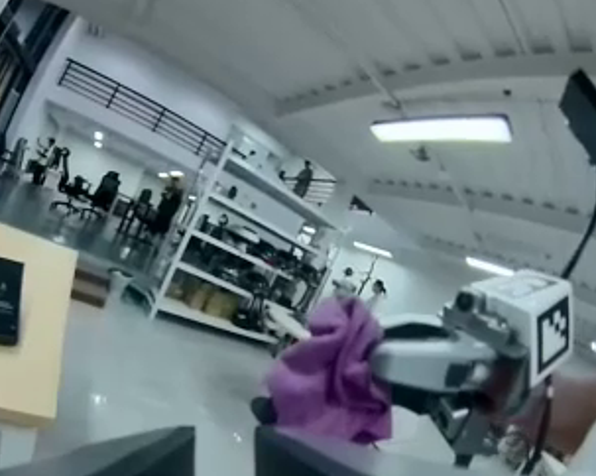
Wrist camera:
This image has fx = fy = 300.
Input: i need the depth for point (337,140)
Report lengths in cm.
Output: 377.4 cm
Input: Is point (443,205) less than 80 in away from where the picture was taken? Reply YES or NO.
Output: NO
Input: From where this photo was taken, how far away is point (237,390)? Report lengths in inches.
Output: 81.3 in
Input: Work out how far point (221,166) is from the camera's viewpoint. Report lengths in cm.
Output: 268.7 cm
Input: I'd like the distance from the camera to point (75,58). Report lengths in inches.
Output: 207.5 in
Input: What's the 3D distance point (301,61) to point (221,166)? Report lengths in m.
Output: 1.203 m
